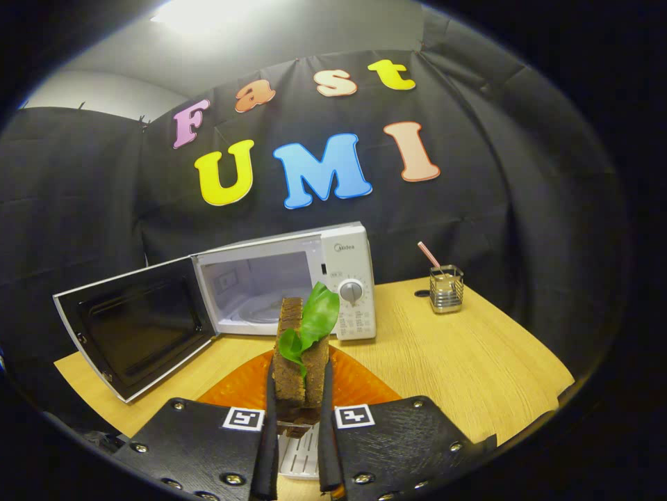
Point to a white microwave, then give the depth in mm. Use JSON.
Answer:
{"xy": [345, 278], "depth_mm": 399}

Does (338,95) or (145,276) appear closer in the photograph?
(145,276)

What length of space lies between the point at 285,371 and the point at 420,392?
24.2 cm

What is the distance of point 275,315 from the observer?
506 mm

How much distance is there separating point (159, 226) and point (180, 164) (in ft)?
1.246

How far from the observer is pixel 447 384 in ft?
0.766

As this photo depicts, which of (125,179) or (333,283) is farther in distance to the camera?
(125,179)

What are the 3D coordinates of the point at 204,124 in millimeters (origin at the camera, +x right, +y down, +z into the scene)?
(-609, -745, 839)

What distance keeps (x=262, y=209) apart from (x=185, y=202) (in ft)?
1.354

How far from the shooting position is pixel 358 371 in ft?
0.340

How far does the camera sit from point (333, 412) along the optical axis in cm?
6.4

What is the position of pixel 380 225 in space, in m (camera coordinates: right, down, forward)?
(0.171, -0.105, 0.810)

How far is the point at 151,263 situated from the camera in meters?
0.924

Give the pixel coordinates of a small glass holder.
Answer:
(446, 287)

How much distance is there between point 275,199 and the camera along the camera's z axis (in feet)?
2.756

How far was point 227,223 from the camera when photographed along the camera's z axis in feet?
2.868

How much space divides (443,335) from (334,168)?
71.2 cm

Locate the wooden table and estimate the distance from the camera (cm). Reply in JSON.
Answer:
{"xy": [460, 354], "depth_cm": 29.7}

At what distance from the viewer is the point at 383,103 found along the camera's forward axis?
29.67 inches

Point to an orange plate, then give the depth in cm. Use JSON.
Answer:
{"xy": [360, 386], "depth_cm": 8.8}

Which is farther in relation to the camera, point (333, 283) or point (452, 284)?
point (452, 284)
